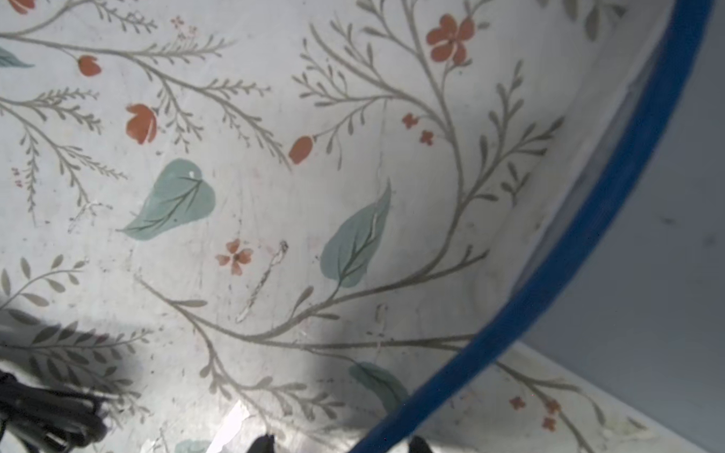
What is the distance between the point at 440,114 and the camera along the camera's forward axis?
0.352 feet

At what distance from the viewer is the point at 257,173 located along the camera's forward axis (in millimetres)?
111

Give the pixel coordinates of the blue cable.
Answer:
[568,260]

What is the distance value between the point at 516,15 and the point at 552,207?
0.054 m

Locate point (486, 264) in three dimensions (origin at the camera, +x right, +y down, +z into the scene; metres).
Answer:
(0.036, 0.011, 0.108)

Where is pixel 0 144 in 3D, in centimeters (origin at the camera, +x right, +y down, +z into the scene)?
(-12.3, -2.6, 11.7)

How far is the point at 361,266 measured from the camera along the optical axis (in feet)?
0.361

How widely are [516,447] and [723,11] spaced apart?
11.1 cm

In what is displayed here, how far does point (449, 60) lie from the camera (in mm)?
107

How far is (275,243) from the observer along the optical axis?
0.112 metres

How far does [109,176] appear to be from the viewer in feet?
0.375

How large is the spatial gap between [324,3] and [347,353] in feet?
0.322

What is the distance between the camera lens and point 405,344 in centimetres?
11.0

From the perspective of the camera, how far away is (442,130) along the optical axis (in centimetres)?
10.7

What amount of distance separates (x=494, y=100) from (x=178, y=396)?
5.20 inches
